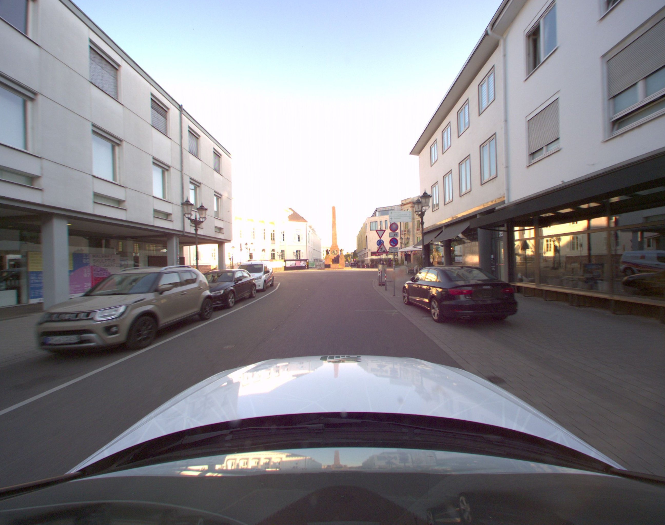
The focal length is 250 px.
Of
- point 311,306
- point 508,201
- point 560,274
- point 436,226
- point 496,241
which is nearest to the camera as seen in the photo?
point 311,306

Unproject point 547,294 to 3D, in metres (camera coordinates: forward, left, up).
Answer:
(8.93, -7.56, -1.18)

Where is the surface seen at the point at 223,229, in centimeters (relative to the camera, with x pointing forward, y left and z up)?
(2119, 969, 270)

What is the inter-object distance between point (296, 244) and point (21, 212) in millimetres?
62109

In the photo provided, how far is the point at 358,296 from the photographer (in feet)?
36.1

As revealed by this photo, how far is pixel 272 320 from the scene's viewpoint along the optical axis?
21.8 feet

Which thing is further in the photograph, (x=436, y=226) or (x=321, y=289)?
(x=436, y=226)

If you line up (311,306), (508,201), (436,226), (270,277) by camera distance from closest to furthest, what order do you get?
(311,306) < (508,201) < (270,277) < (436,226)

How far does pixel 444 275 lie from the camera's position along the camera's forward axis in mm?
6297

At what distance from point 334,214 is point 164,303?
42.0 m

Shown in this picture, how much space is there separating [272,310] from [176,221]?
11.3 meters

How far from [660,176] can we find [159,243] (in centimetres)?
2518

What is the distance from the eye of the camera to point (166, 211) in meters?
14.4

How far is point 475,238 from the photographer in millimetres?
14225

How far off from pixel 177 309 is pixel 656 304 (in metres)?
10.7

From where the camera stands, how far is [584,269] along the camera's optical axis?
10086mm

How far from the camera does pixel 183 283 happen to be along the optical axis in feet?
24.3

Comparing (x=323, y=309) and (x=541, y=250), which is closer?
(x=323, y=309)

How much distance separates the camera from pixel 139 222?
12452 millimetres

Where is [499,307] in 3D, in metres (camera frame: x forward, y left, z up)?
(5.51, -3.59, -1.01)

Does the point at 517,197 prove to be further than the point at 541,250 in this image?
Yes

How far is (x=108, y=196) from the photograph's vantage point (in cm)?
1085

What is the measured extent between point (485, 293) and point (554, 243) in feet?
25.4
